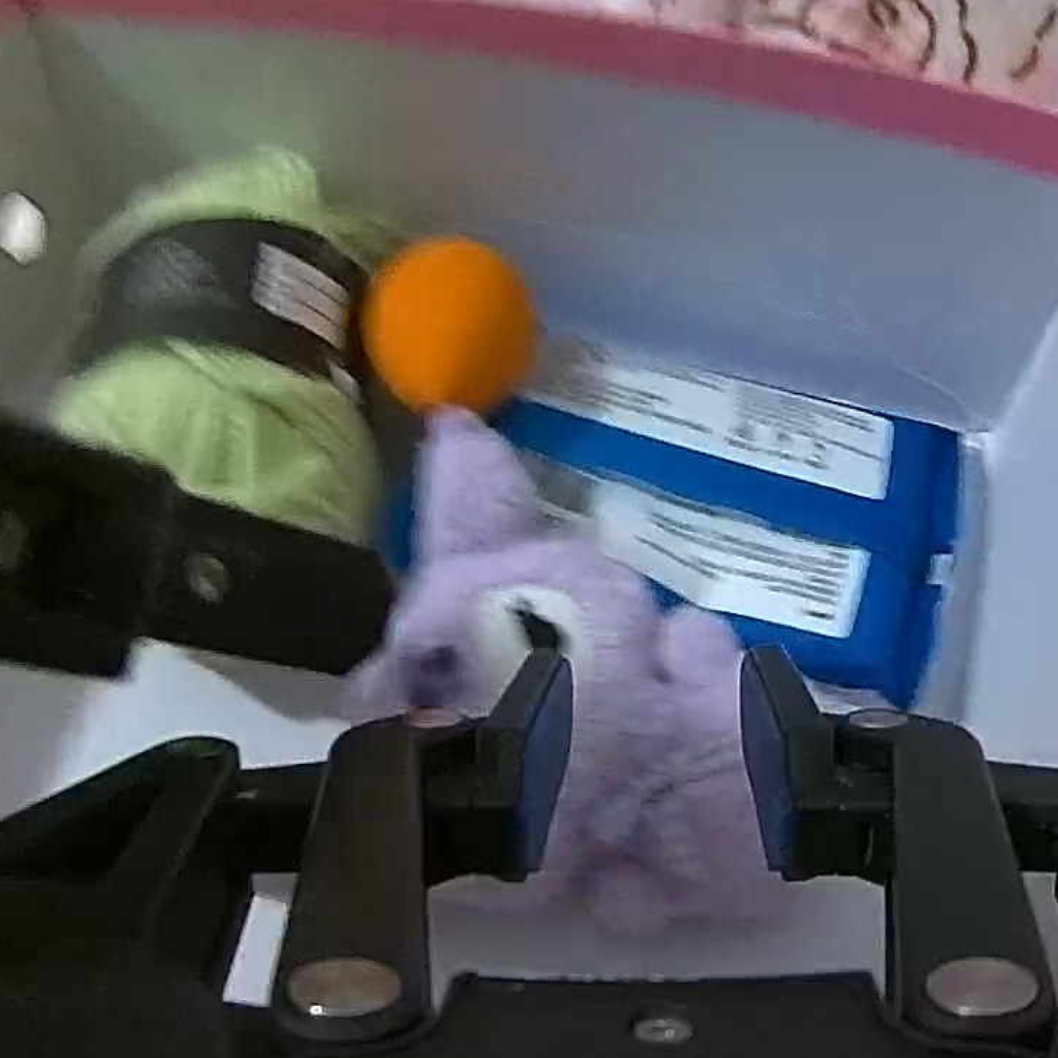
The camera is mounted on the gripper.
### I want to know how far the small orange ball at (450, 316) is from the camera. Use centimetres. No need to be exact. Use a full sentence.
From the lens, the small orange ball at (450, 316) is about 23 cm away.

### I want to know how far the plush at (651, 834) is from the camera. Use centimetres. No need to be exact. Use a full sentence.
From the lens, the plush at (651, 834) is about 19 cm away.

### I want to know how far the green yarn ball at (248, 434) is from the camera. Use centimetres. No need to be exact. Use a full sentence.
From the lens, the green yarn ball at (248, 434) is about 20 cm away.

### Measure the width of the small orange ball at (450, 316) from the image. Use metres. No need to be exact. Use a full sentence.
The width of the small orange ball at (450, 316) is 0.04 m.

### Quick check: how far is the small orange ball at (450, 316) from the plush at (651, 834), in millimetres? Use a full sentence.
The small orange ball at (450, 316) and the plush at (651, 834) are 116 mm apart.

